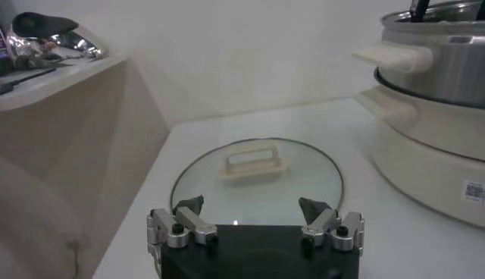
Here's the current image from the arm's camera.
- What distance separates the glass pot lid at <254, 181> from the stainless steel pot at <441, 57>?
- Somewhere around 29.1 cm.
